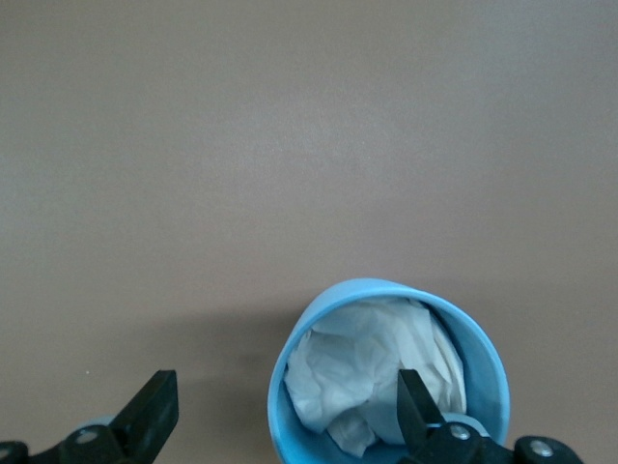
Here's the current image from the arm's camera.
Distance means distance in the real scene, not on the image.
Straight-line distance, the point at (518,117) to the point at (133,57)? 235 millimetres
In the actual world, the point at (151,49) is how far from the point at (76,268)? 141 millimetres
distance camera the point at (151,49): 226 millimetres
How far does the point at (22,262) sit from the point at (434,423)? 246 millimetres
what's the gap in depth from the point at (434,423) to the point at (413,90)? 111 millimetres
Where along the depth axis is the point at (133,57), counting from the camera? 226 millimetres
